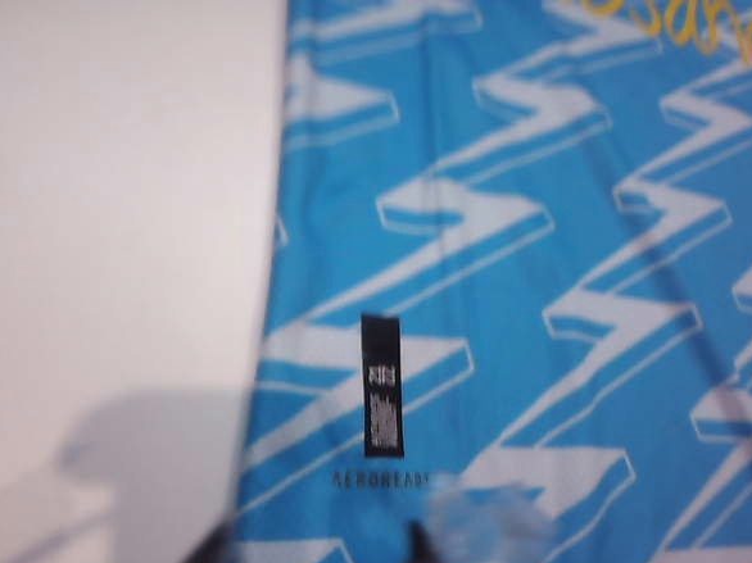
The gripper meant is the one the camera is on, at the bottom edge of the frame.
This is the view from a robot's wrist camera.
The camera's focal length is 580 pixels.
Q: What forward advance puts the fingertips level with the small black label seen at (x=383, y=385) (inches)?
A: Close to 4.3 inches.
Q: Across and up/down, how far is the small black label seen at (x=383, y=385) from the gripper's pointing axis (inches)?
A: To line the gripper up with the small black label seen at (x=383, y=385) in its own frame, it should move 0.4 inches to the right and 2.0 inches down.
